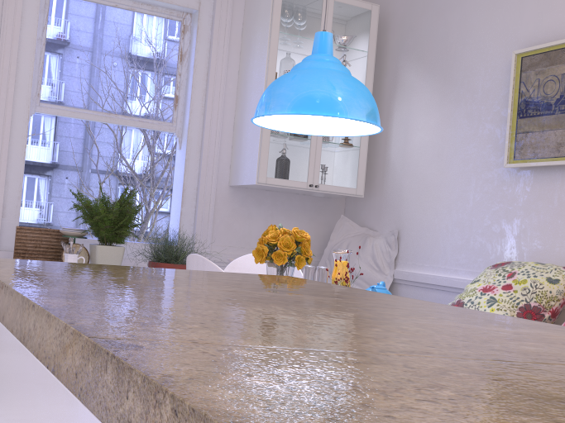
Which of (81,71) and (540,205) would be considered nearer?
(540,205)

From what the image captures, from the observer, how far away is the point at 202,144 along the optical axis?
15.8 ft

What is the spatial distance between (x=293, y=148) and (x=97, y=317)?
412cm

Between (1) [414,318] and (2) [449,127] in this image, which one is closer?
(1) [414,318]

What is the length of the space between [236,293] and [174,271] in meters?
0.39

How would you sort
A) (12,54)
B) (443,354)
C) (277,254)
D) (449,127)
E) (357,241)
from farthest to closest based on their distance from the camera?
1. (357,241)
2. (449,127)
3. (12,54)
4. (277,254)
5. (443,354)

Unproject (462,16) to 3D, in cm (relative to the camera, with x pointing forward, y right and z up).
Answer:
(449, 107, 117)

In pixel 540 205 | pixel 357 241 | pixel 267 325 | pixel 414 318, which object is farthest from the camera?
pixel 357 241

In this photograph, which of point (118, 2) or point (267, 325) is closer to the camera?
point (267, 325)

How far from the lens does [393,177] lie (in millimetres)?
4918

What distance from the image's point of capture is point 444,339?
687mm

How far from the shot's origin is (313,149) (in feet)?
15.6

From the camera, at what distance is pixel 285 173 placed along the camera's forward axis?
15.3 feet

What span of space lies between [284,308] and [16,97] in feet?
12.6

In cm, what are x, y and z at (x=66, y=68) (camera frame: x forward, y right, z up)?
(450, -135, 89)

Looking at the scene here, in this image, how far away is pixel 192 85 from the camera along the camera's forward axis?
4803mm

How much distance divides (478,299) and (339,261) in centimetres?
90

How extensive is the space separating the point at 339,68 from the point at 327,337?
2.55 metres

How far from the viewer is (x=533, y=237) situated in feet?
12.7

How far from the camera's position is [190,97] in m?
4.80

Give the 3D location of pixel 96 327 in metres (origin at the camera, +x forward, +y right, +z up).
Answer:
(0.55, -0.14, -0.09)

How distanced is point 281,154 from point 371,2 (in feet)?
4.83

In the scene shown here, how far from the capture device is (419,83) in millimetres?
4774
